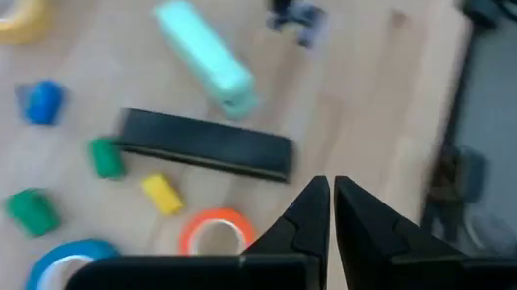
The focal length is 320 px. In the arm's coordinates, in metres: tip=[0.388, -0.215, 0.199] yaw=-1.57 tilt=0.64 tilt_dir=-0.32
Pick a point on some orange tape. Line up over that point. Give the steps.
Orange tape: pixel (214, 234)
Going straight down, the gripper lands at: (263, 204)
Gap right in the image ≈ -0.043 m
Gap up in the image ≈ -0.026 m
Image right, in the arm's axes = (cos(yaw), sin(yaw)) = (cos(-1.57), sin(-1.57)) = (0.001, -1.000)
Image up, in the arm's axes = (-sin(yaw), cos(yaw)) = (1.000, 0.001)
Move = gap right × image right + gap up × image up = -0.043 × (0.001, -1.000) + (-0.026) × (1.000, 0.001) = (-0.026, 0.043) m
Target = tip + move = (0.388, -0.215) + (-0.026, 0.043) = (0.362, -0.172) m
Distance to move = √((-0.026)² + 0.043²) = 0.050 m
Already lined up (within 0.02 m)? 0.050 ≥ 0.02, so no
